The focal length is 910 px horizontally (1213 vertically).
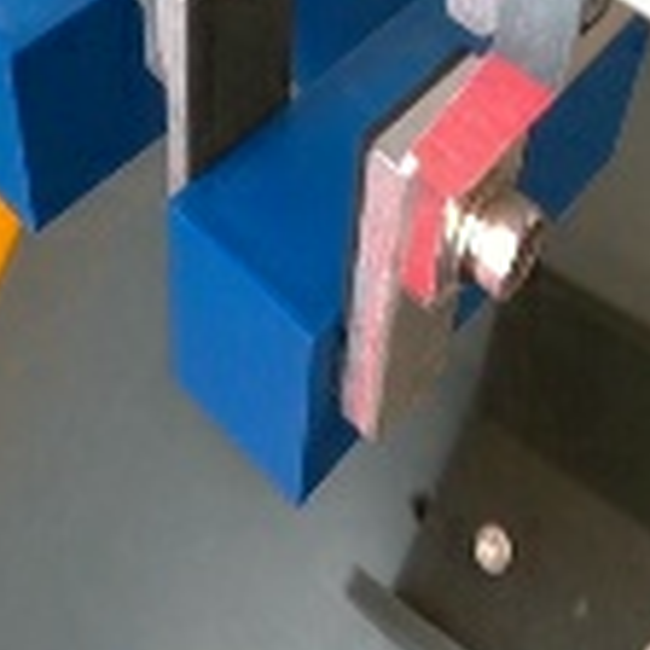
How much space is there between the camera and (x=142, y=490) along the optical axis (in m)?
0.31

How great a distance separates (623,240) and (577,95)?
12.4cm

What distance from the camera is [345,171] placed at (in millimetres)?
152

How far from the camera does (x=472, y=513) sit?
0.27 m

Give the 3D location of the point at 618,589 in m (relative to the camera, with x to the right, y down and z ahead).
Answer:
(0.082, 0.056, 0.257)

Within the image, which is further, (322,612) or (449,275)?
(322,612)

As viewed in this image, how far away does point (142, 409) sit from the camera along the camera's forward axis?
31.7cm

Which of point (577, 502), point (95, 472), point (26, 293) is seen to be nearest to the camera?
point (577, 502)

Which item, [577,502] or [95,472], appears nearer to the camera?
[577,502]

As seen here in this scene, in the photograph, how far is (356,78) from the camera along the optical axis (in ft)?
0.55

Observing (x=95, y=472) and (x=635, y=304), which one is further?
(x=95, y=472)

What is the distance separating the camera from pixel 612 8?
107 mm

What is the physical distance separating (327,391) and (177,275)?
3.0cm

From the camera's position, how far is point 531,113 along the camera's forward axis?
12.0cm

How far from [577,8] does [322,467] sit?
0.07 m

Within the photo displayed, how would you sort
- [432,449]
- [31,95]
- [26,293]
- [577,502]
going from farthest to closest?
[26,293], [432,449], [577,502], [31,95]

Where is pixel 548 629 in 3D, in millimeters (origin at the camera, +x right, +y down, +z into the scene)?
(63, 65, 258)

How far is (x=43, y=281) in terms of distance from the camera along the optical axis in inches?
13.52

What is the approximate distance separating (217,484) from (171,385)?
0.110ft

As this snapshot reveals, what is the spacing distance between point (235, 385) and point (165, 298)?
0.18 meters

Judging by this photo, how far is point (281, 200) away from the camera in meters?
0.15

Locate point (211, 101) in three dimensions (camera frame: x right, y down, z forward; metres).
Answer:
(-0.018, -0.026, 0.146)
